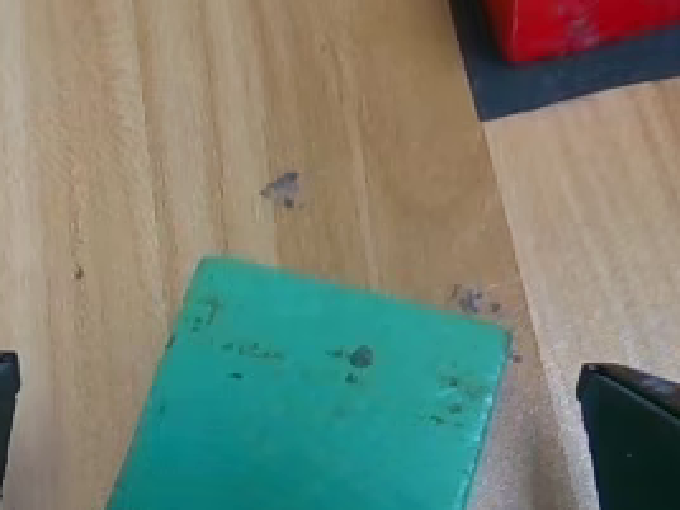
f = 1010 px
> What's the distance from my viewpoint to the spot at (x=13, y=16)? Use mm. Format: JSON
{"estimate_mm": 199}
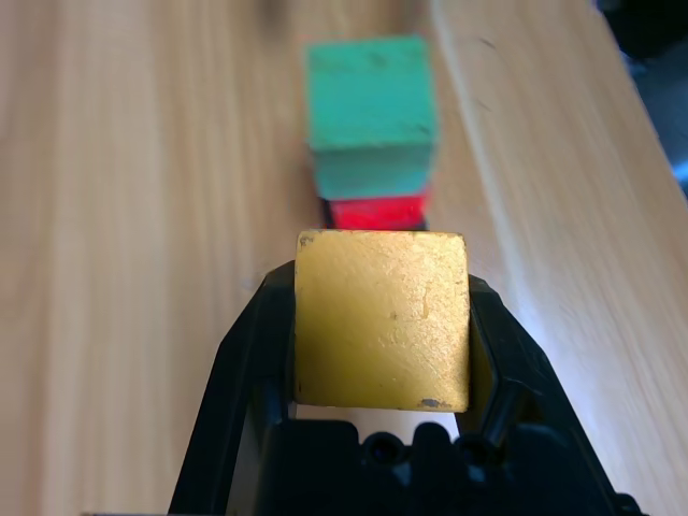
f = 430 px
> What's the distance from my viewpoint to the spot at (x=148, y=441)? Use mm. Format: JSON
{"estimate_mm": 184}
